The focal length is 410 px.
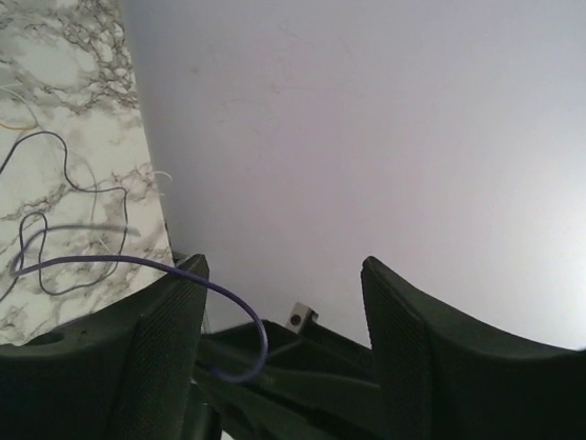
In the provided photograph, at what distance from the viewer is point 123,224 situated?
0.521 metres

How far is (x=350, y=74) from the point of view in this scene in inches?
22.78

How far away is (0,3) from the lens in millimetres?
349

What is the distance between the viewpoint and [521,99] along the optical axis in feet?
1.806

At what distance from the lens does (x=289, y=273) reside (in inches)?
28.64

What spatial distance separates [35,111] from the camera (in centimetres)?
38.5

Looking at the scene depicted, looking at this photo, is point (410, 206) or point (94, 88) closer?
point (94, 88)

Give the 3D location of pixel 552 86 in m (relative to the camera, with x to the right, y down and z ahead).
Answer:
(0.343, -0.176, 0.537)

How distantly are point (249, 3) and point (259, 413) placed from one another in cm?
54.8

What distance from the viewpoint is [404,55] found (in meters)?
0.555

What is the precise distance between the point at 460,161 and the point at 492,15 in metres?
0.195

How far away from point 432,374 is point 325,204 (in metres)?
0.593

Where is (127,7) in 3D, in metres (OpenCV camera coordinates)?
(-0.242, -0.310, 0.588)

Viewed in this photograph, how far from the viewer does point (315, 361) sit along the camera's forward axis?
21.2 centimetres

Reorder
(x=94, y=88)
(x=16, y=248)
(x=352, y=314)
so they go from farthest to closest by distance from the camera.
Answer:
1. (x=352, y=314)
2. (x=94, y=88)
3. (x=16, y=248)

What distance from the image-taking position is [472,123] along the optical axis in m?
0.574

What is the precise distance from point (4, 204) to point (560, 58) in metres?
0.648

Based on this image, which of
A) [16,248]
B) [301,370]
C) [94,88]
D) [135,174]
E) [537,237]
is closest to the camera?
[301,370]

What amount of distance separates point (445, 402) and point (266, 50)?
58.8cm

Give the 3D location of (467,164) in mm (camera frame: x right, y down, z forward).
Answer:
(255, -81, 599)

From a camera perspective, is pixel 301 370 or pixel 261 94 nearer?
pixel 301 370

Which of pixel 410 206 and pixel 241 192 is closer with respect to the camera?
pixel 410 206

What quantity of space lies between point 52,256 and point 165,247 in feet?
0.741
